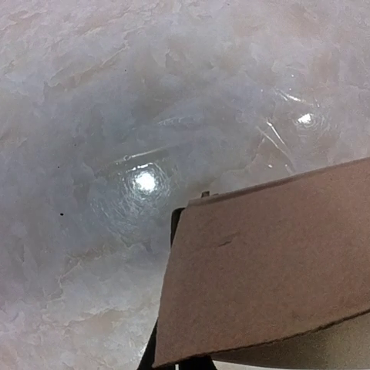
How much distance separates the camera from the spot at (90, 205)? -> 19.6 cm.
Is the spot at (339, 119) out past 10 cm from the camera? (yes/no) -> Yes.
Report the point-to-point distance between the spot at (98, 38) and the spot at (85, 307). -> 22.7 cm.
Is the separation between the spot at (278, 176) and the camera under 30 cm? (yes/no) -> Yes.
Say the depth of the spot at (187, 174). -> 19.6 cm.
